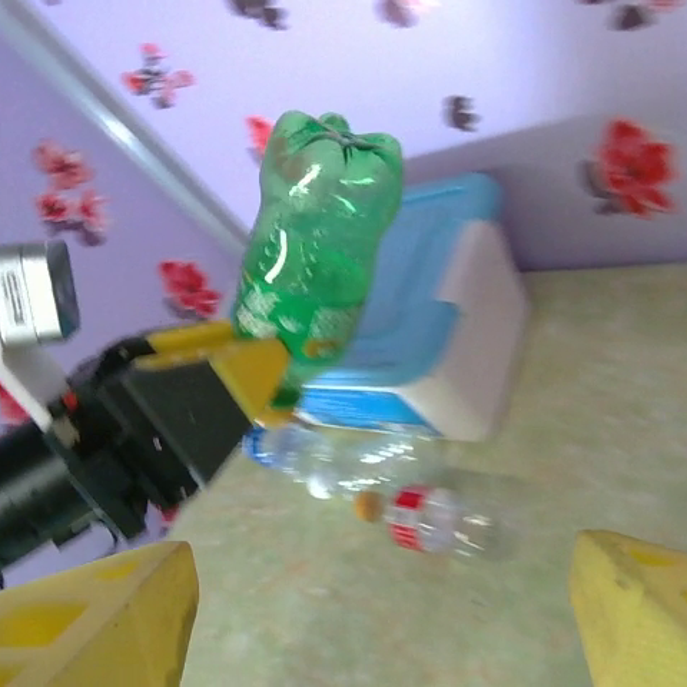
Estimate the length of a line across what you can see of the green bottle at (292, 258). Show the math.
True size ≈ 5.8 cm
Endpoints: (249, 244), (371, 285)
Size in the image = sqrt((371 - 249)^2 + (285 - 244)^2) = 129 px
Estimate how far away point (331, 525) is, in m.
0.628
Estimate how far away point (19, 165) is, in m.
0.699
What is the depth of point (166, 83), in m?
0.699
